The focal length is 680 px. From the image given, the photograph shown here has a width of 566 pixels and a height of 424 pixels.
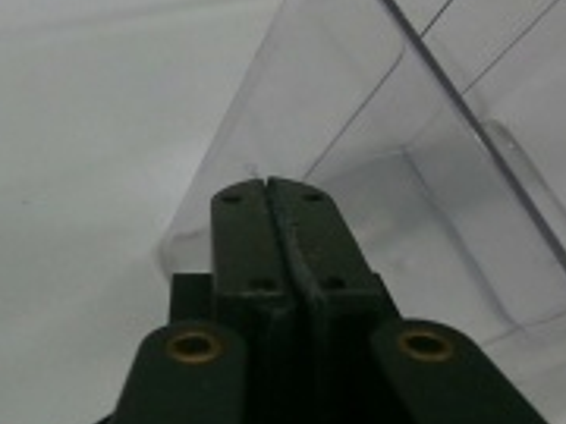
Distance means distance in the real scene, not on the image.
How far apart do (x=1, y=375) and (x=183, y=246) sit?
5.0cm

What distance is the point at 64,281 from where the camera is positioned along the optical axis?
0.507ft

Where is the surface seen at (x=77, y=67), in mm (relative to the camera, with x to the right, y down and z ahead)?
(-57, -40, 182)

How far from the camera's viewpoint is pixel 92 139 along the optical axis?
0.174 meters

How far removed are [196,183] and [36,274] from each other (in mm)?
46

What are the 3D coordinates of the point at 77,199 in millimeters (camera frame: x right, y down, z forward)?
(-51, -3, 165)

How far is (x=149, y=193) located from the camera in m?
0.173

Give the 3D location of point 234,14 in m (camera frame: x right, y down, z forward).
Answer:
(-0.016, -0.063, 0.213)

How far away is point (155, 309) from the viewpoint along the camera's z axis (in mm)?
159

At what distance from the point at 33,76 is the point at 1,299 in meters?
0.063

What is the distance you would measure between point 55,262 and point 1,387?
0.031m

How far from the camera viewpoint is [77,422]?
0.142 m

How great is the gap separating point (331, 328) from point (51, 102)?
0.417 feet

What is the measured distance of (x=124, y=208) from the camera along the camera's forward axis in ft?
0.553

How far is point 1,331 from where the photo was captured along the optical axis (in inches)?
5.67

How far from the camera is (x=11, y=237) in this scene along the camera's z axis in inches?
6.07

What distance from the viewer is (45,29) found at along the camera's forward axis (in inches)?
7.26
